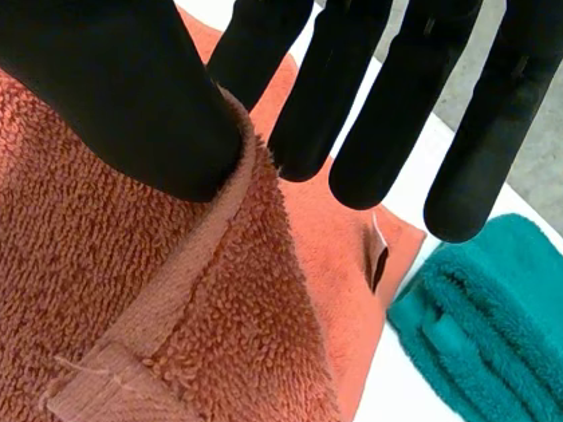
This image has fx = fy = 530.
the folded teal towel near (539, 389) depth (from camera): 26.3 centimeters
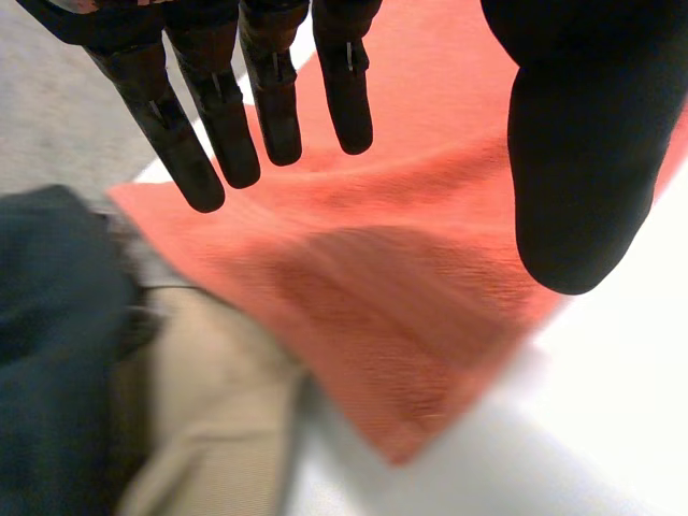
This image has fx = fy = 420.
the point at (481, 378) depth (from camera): 18.4 centimeters
